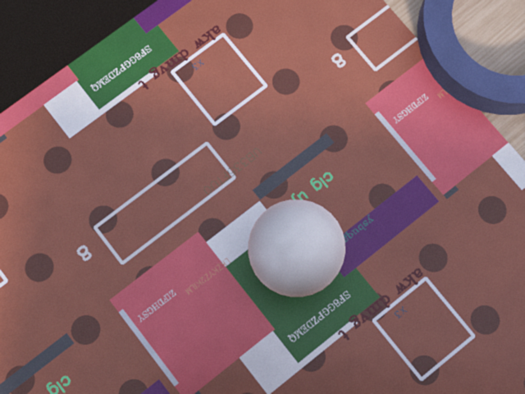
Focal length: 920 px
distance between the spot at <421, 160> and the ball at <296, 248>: 11.8 cm
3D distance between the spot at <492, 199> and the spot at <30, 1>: 75.6 cm
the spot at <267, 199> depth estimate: 57.2 cm
